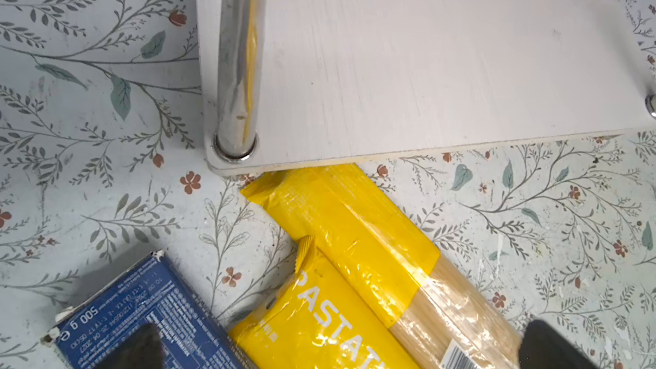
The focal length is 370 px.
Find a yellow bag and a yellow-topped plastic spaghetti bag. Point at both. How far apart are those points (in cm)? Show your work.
Yellow bag: at (451, 330), depth: about 29.9 cm
Yellow-topped plastic spaghetti bag: at (314, 337), depth: about 26.7 cm
Offset in the image plane: about 11.1 cm
Depth offset = 29.9 - 26.7 = 3.2 cm
Total distance = sqrt(offset in the image plane^2 + depth offset^2) = sqrt(11.1^2 + 3.2^2) = 11.6 cm
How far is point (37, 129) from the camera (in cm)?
28.2
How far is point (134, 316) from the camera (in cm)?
23.6
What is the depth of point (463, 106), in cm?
33.0
